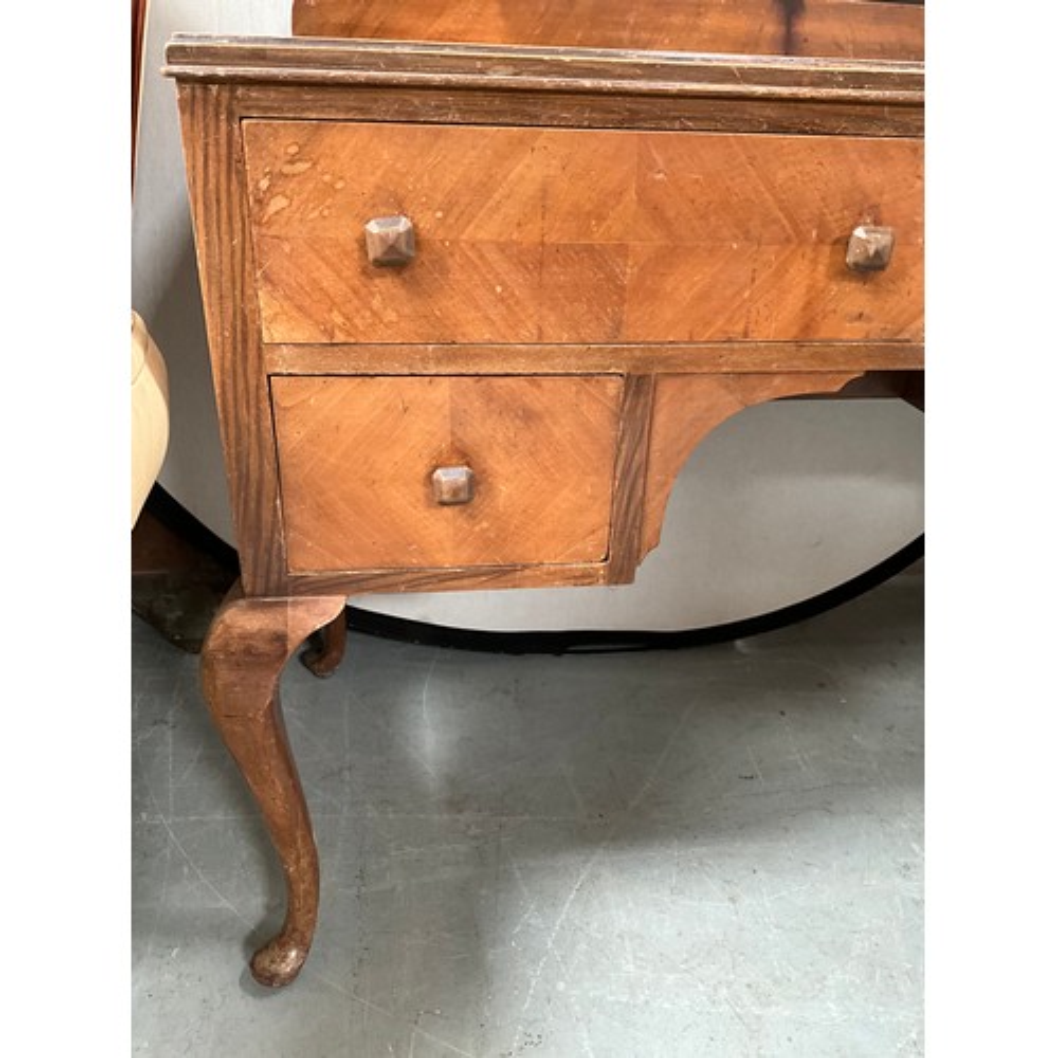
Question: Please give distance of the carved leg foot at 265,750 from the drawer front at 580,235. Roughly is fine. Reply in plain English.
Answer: Straight-line distance, the carved leg foot at 265,750 to the drawer front at 580,235: 0.6 m.

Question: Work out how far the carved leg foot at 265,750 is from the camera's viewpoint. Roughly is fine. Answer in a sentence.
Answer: The image puts the carved leg foot at 265,750 at a depth of 1.5 m.

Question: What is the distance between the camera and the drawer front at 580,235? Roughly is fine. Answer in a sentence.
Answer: Seen from the camera, the drawer front at 580,235 lies at a depth of 1.4 m.

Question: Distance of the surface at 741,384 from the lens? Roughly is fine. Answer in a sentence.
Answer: The surface at 741,384 appears at a camera distance of 1.4 m.

